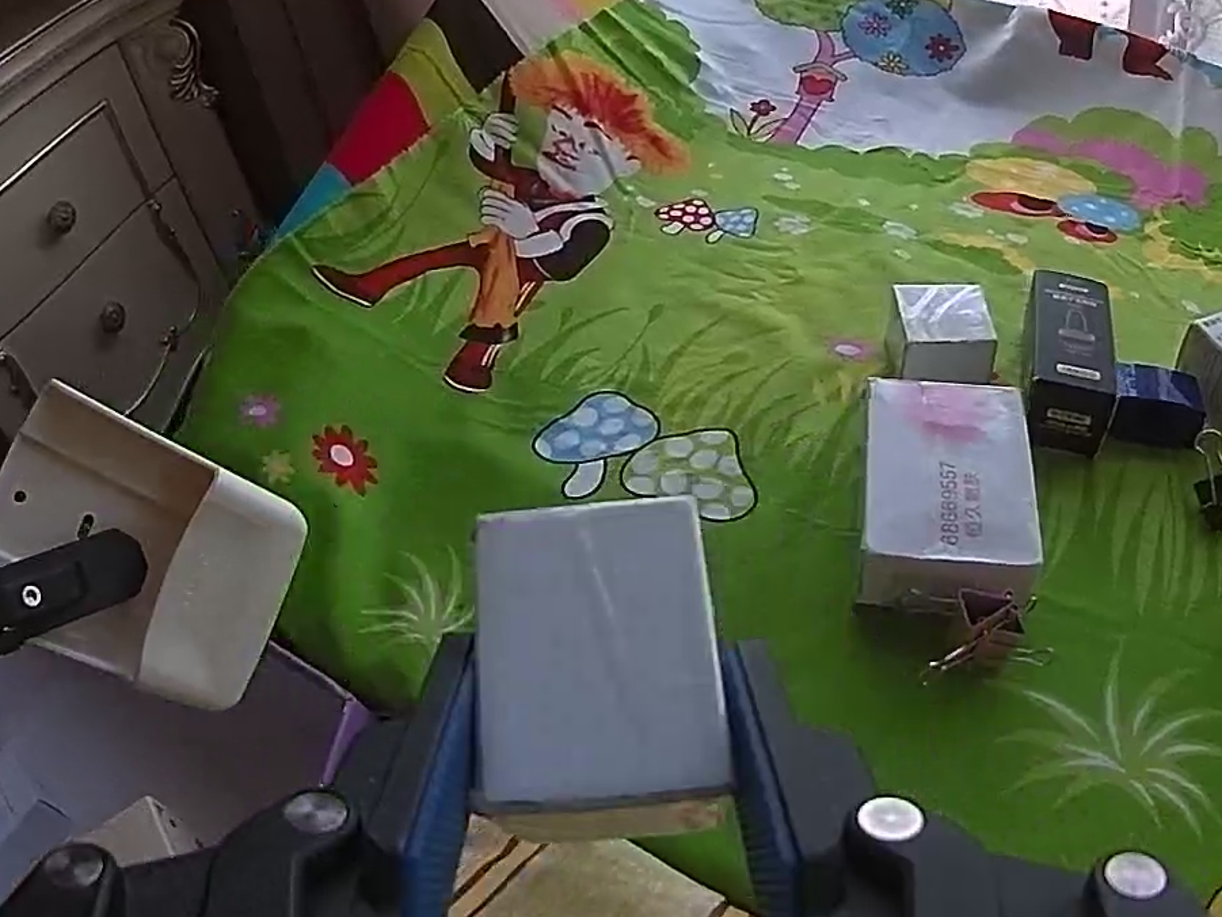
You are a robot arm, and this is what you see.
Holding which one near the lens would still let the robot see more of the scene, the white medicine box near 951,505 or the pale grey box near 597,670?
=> the pale grey box
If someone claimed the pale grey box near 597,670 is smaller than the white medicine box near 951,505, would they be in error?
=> no
